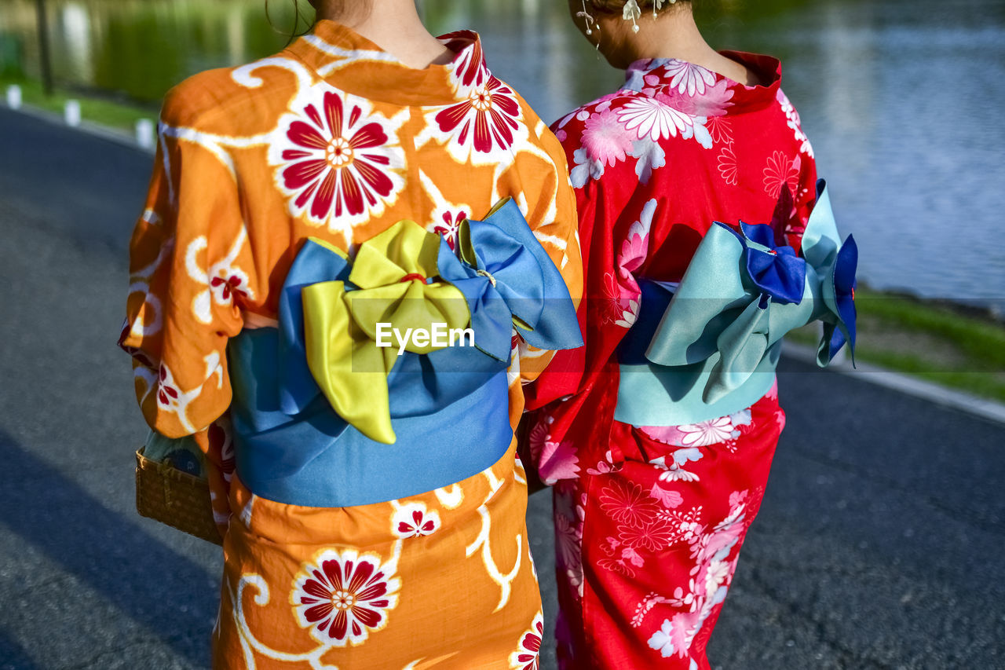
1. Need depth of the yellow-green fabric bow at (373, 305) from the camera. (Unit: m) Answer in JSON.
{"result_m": 1.40}
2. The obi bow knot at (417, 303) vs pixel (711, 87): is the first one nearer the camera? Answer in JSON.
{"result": true}
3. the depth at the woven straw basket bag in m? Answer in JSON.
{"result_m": 1.65}
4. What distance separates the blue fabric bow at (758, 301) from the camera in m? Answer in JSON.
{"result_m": 1.69}
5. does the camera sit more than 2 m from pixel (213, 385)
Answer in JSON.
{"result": false}
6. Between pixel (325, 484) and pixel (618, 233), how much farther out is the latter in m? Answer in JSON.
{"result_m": 0.25}
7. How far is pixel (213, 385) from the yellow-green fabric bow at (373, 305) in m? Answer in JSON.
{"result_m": 0.20}
